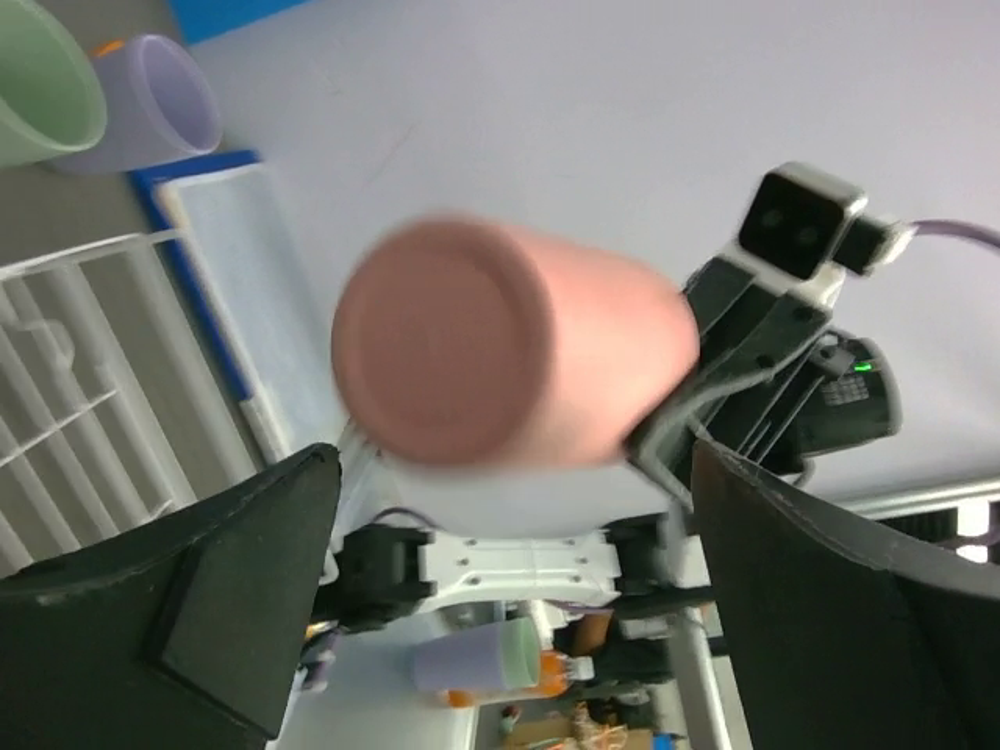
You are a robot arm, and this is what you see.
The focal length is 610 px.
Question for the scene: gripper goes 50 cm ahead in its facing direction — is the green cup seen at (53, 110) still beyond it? No
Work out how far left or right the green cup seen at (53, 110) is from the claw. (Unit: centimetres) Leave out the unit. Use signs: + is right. -25.8
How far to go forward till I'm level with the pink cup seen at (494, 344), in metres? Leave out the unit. 0.013
